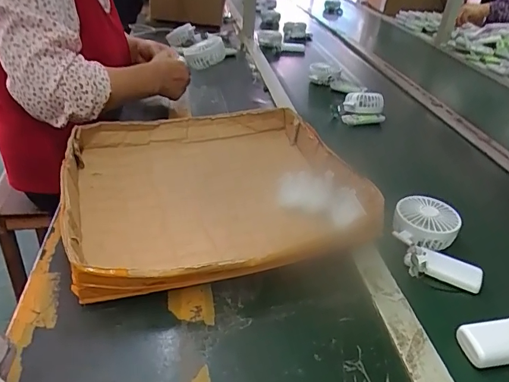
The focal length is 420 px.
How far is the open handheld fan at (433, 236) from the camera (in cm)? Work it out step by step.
Opposite edges: (418, 195), (457, 287)
True size ≈ 13.9 cm
Size in the image = √((457 − 418)² + (287 − 195)²) = 100 px
Distance = focal length × true size / size in the image = 420 × 13.9 / 100 = 58.4 cm
